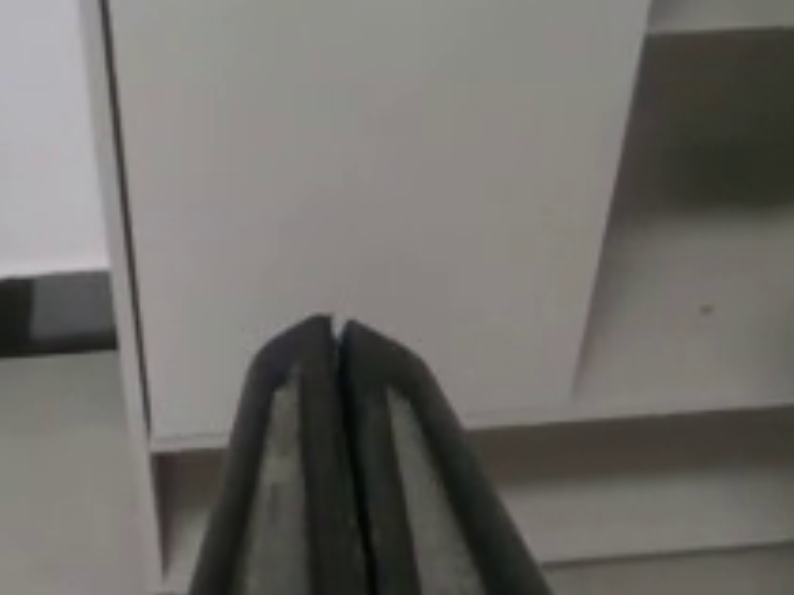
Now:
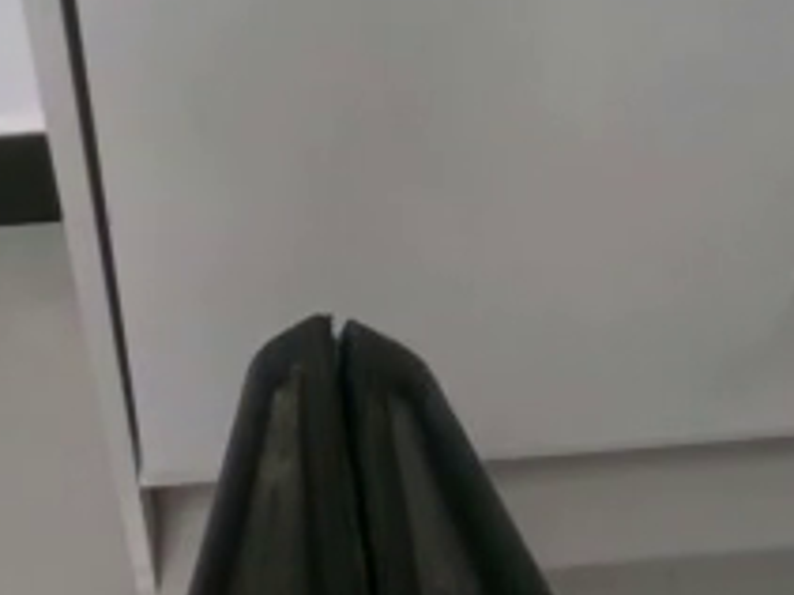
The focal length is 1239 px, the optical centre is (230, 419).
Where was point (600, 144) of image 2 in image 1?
[436, 146]
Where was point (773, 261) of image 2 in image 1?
[574, 246]
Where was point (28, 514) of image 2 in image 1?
[63, 542]
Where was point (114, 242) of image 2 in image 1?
[131, 216]
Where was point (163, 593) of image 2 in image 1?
[169, 585]
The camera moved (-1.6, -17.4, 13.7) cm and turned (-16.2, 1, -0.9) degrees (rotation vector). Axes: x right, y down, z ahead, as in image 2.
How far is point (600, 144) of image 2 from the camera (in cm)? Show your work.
In image 1: (436, 146)
Lens distortion: small
With the camera's turn undone = (436, 146) rotated by (16.2, -1, 0.9) degrees = (443, -252)
Disparity in y = -252 - 144 = -396 px
Pixels from centre = -252 - 419 = -671 px
Depth = (focal length * move down - pixels from centre * move ahead) / disparity = (1239 * (-17.4) - (-671) * 13.7) / (-396) = (-21558.6 - (-9192.7)) / (-396) = -12365.9 / (-396) = 31.2 cm
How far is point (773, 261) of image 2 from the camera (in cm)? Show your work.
In image 1: (574, 246)
Lens distortion: small
With the camera's turn undone = (574, 246) rotated by (16.2, -1, 0.9) degrees = (584, -129)
Disparity in y = -129 - 261 = -390 px
Pixels from centre = -129 - 419 = -548 px
Depth = (focal length * move down - pixels from centre * move ahead) / disparity = (1239 * (-17.4) - (-548) * 13.7) / (-390) = (-21558.6 - (-7507.6)) / (-390) = -14051 / (-390) = 36.0 cm
